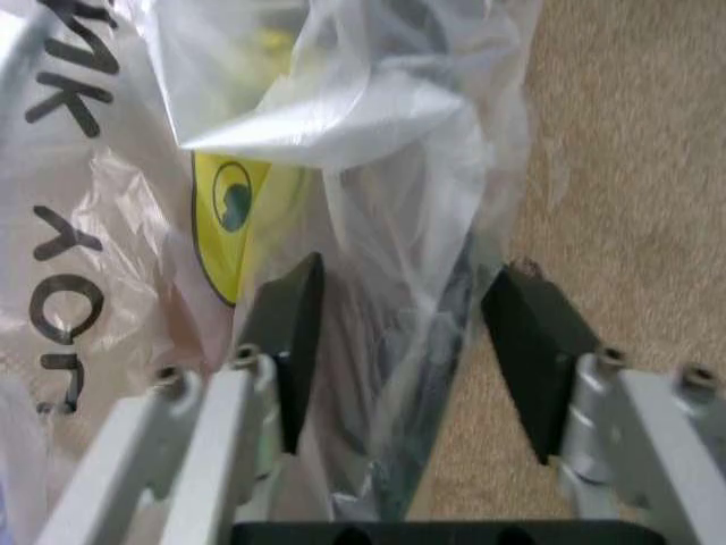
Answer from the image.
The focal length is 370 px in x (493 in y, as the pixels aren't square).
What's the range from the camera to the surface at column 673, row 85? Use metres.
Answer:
Close to 0.335 metres.
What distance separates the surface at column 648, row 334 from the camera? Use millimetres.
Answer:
Depth: 311 millimetres.
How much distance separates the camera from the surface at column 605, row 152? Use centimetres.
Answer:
Estimated at 34.3 centimetres.
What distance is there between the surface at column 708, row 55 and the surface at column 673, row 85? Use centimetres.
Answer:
About 3.3 centimetres apart.
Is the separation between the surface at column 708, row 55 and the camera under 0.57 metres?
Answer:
Yes.
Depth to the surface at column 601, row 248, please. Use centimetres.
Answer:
It's roughly 33.2 centimetres from the lens.
